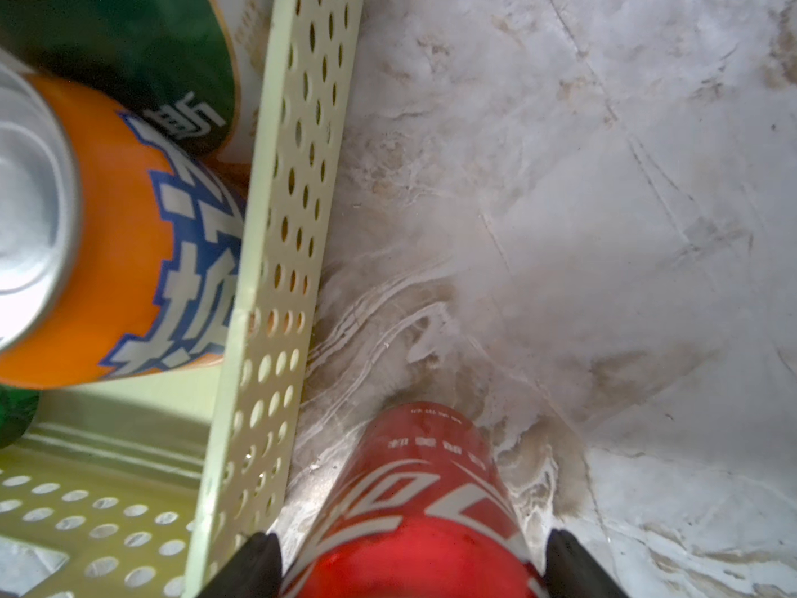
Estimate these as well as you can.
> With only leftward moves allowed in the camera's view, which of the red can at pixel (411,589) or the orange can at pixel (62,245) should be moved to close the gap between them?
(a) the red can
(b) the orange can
(a)
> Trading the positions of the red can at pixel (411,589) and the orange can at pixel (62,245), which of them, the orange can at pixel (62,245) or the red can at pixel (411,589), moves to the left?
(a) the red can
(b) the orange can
(a)
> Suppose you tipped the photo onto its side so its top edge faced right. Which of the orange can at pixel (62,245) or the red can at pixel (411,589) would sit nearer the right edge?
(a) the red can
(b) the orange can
(b)
